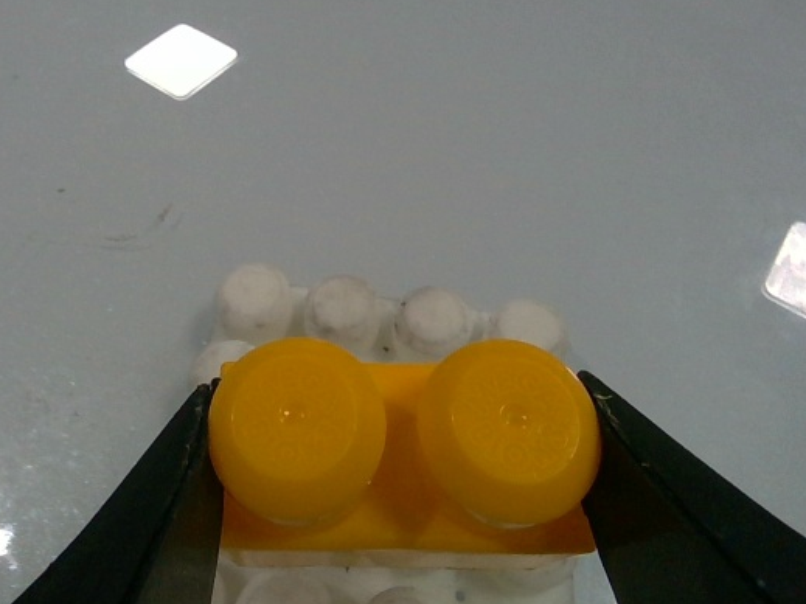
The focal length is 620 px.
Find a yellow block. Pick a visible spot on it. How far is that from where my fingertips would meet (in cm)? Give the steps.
Where the fingertips would meet: at (378, 377), depth ≈ 10.2 cm
Yellow block: at (362, 463), depth ≈ 8.3 cm
Ahead = object depth - fingertip depth = 8.3 - 10.2 = -1.9 cm
Right of the fingertips ≈ -0.4 cm
Down from the fingertips ≈ 0.8 cm
Total distance = sqrt(ahead^2 + right^2 + down^2) = sqrt((-1.9)^2 + (-0.4)^2 + 0.8^2) = 2.1 cm
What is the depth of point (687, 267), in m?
0.265
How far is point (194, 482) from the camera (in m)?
0.077
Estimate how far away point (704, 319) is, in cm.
25.0
